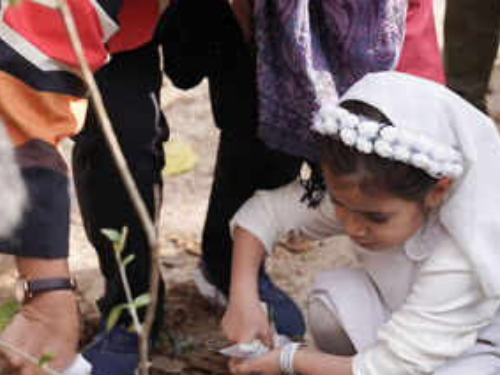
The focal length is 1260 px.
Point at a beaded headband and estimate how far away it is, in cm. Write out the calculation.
Location: (387, 142)
Opposite edges: (315, 117), (463, 168)
Span in the image = sqrt((463 - 315)**2 + (168 - 117)**2) = 157 px
Physical span ~ 20.7 cm
Distance = focal length * physical span / span in the image = 1260 * 20.7 / 157 = 166.1 cm
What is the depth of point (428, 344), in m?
1.745
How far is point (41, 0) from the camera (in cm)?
157.3
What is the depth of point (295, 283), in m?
2.423
